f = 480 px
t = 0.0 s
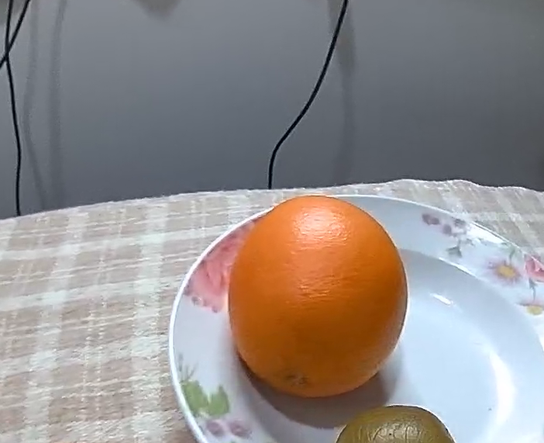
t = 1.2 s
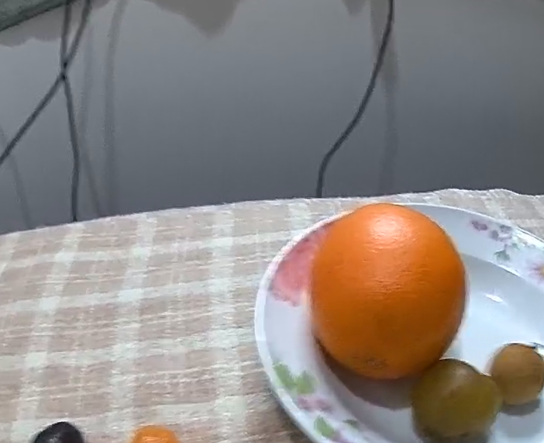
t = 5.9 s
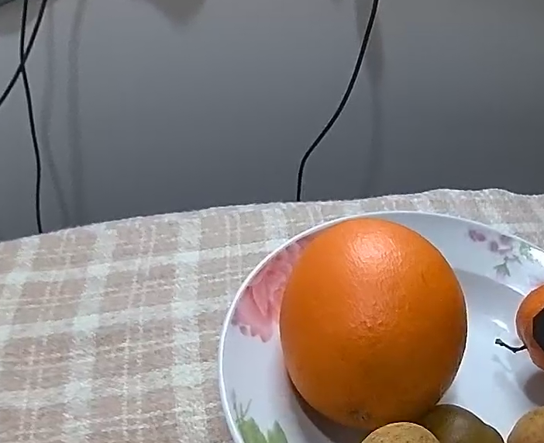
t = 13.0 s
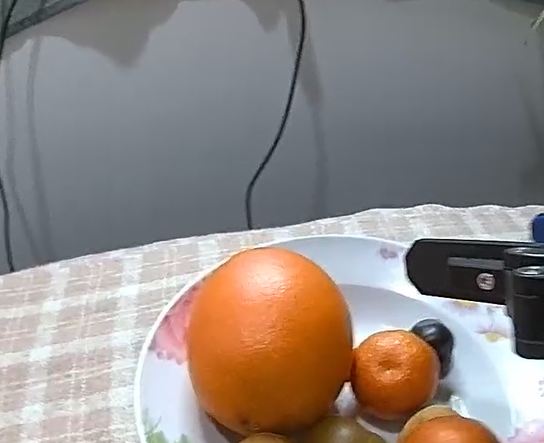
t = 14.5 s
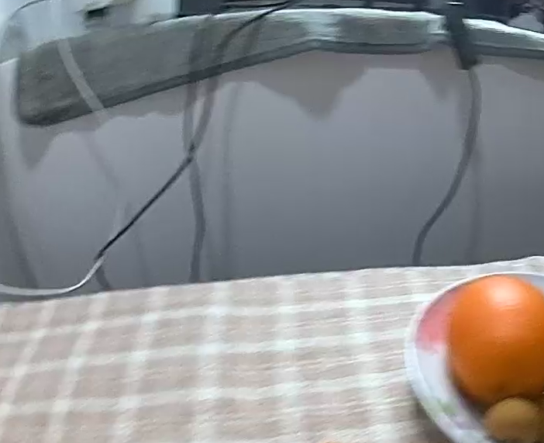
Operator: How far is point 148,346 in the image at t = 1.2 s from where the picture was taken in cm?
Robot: 22 centimetres
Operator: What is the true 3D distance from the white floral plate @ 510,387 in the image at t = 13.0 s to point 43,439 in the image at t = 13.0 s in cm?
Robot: 22 centimetres
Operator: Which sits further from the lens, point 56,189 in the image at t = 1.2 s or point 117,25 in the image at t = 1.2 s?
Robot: point 56,189 in the image at t = 1.2 s
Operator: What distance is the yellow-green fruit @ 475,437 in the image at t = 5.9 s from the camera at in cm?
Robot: 13 centimetres
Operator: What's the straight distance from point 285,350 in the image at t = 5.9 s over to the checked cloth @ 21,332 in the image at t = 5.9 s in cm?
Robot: 14 centimetres
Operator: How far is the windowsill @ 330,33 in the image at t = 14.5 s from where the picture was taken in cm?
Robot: 42 centimetres
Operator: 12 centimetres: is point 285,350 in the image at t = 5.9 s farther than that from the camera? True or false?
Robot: true
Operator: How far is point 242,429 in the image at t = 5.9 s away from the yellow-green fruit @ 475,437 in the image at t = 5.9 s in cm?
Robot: 7 centimetres
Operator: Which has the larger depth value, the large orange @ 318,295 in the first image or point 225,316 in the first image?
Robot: point 225,316 in the first image
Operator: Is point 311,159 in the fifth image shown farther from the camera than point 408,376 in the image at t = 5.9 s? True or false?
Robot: true
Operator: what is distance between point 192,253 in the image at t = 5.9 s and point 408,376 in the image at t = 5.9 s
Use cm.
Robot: 15 centimetres
